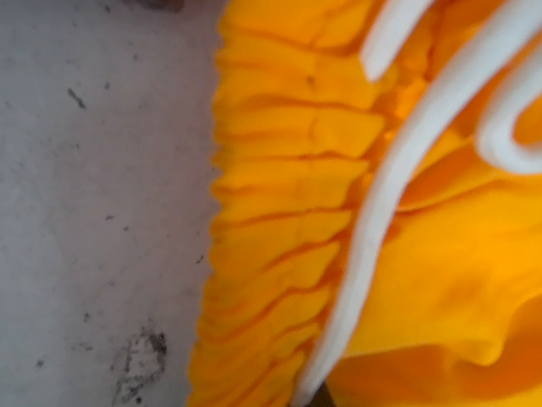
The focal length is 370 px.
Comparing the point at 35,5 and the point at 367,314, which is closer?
the point at 35,5

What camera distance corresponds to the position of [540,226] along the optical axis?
83mm

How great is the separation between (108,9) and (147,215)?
4.3 centimetres

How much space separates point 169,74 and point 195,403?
62 millimetres

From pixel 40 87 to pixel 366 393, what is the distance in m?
0.101

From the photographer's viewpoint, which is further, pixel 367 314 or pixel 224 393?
pixel 367 314

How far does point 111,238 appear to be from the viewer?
3.39 inches

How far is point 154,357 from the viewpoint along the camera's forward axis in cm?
9.4

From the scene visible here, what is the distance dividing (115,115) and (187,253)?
0.034 meters

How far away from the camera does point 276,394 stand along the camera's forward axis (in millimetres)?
78

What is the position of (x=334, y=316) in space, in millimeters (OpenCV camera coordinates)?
(14, 23, 85)

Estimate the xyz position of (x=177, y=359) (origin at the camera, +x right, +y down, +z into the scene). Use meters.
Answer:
(-0.023, 0.036, 0.096)

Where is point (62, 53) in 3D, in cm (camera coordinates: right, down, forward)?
(-4.4, -3.0, 7.6)

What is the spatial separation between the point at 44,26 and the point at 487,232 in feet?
0.335

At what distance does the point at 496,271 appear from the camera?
8.6 centimetres

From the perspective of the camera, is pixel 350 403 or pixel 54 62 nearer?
pixel 54 62

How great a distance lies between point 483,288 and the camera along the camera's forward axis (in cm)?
8.7

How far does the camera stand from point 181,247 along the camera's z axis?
0.298ft

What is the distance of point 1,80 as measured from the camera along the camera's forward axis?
74mm

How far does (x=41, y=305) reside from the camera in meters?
0.085

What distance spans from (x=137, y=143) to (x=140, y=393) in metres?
0.057
